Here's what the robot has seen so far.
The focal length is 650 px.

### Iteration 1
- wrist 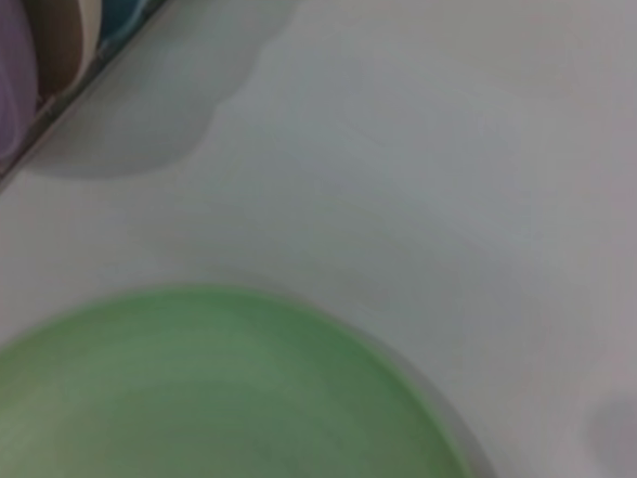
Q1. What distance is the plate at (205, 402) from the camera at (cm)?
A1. 24.8 cm

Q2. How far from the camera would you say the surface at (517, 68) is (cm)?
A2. 31.2 cm

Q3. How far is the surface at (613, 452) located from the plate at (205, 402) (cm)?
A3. 15.1 cm


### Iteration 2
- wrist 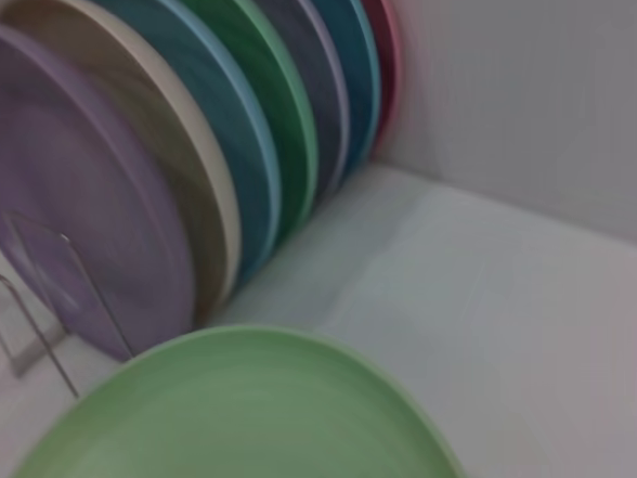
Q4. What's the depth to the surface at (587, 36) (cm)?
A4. 36.3 cm

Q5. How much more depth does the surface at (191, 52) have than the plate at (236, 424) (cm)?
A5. 5.0 cm

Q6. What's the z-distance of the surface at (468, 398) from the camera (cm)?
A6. 36.0 cm


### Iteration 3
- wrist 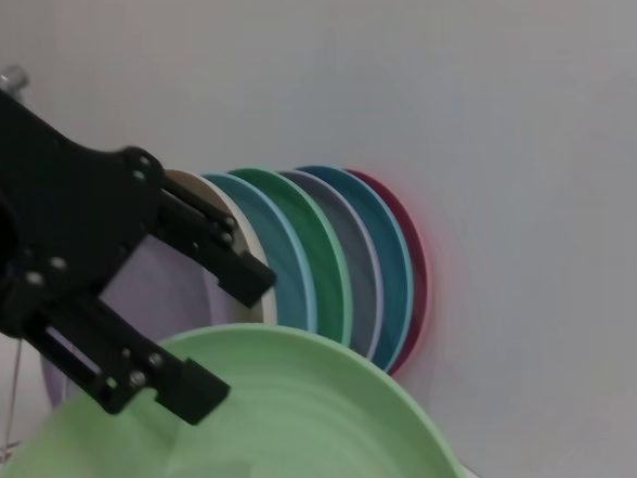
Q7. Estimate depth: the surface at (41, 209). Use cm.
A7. 21.4 cm

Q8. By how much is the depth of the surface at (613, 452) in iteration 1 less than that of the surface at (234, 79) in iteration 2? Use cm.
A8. 9.1 cm

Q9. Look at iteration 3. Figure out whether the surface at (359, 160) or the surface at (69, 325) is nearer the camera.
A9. The surface at (69, 325)

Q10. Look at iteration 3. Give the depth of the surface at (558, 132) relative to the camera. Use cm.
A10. 42.9 cm

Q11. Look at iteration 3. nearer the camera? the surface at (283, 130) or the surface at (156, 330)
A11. The surface at (156, 330)

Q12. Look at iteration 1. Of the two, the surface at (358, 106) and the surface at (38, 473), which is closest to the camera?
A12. The surface at (38, 473)

